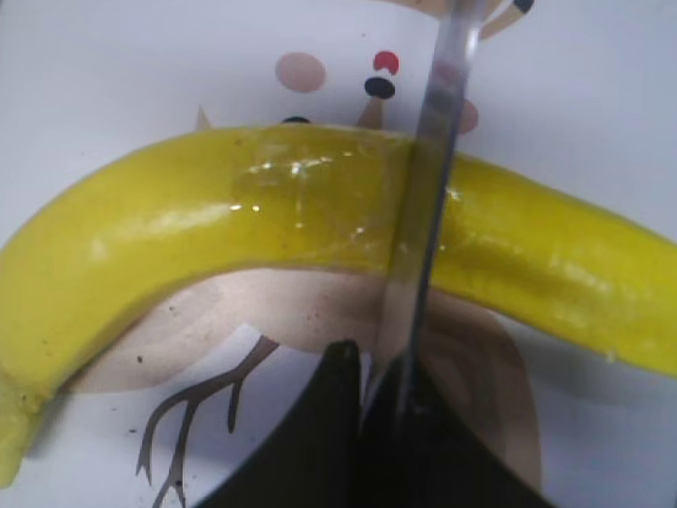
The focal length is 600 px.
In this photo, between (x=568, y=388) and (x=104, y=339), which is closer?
(x=104, y=339)

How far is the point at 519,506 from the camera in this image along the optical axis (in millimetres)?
68

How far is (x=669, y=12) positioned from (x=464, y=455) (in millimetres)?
133

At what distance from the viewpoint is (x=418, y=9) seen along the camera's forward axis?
0.147 metres

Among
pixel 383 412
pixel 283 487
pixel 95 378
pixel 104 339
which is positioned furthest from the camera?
pixel 95 378

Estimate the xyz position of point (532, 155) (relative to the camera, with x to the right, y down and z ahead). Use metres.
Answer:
(0.049, -0.025, 0.150)

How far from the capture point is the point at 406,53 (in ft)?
0.484

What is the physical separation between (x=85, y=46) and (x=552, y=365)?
0.138m

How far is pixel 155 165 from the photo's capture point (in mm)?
113

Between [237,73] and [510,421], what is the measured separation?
0.360ft

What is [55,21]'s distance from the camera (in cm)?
14.4

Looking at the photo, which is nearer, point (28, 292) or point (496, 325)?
point (28, 292)

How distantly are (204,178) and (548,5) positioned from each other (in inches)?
3.89

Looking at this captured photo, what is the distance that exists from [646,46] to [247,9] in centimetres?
10.1

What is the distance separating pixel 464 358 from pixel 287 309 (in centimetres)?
4.6

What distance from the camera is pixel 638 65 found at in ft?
0.495

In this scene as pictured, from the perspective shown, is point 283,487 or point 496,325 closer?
point 283,487

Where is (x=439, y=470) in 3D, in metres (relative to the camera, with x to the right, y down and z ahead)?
(0.013, 0.027, 0.076)

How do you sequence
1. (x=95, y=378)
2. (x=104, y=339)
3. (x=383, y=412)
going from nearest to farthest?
1. (x=383, y=412)
2. (x=104, y=339)
3. (x=95, y=378)

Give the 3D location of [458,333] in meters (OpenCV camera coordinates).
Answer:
(0.030, 0.020, 0.150)

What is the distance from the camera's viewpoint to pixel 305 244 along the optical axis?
0.115 meters

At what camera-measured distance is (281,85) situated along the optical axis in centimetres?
14.7

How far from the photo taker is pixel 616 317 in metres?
0.122
